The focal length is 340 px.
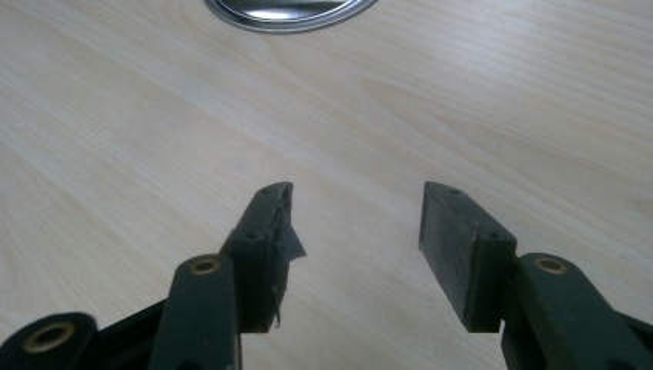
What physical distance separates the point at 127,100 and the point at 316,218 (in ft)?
0.481

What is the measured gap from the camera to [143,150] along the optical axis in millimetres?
195

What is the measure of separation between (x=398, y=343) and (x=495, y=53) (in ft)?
0.578

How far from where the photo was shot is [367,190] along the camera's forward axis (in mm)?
174

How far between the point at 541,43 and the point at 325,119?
5.57 inches

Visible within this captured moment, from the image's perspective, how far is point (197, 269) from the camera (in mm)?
67

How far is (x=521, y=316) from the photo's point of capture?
6.7 centimetres

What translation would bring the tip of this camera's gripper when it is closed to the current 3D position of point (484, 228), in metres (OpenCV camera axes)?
(0.026, 0.003, -0.038)

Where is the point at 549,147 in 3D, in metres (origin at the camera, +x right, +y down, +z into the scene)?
(0.118, -0.020, 0.175)

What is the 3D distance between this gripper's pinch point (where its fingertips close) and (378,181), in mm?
66

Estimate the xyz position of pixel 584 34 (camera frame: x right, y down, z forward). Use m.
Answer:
(0.159, -0.092, 0.204)

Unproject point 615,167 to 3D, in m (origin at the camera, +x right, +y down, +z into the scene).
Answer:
(0.146, -0.009, 0.168)

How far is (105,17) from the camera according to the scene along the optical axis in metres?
0.247

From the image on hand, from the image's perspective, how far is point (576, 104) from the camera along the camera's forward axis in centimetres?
18.5

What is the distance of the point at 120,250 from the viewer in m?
0.170

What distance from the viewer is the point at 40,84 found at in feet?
0.735

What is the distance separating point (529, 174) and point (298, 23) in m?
0.169

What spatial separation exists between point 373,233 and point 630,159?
136 mm

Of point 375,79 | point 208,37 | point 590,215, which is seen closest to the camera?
point 590,215

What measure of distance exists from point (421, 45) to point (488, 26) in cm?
4.6

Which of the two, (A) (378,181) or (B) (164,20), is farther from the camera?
(B) (164,20)

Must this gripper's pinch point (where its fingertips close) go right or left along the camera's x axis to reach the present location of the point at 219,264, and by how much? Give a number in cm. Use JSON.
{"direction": "left", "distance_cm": 3.0}

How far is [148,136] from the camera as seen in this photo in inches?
7.83

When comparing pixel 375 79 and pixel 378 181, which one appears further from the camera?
pixel 375 79

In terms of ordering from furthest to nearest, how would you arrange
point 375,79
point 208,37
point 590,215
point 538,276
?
1. point 208,37
2. point 375,79
3. point 590,215
4. point 538,276

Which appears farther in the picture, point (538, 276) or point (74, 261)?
point (74, 261)

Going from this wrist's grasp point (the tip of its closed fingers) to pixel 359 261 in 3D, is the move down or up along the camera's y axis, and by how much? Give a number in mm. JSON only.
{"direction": "down", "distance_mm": 30}
